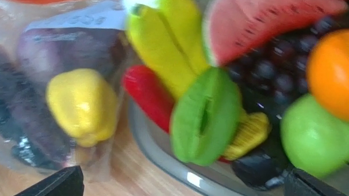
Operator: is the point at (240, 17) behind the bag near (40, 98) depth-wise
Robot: No.
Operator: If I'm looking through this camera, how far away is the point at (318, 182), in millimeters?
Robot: 117 millimetres.
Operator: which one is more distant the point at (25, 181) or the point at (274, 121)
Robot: The point at (25, 181).
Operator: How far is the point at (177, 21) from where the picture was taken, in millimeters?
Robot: 328 millimetres.
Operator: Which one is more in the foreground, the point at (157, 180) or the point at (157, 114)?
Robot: The point at (157, 114).
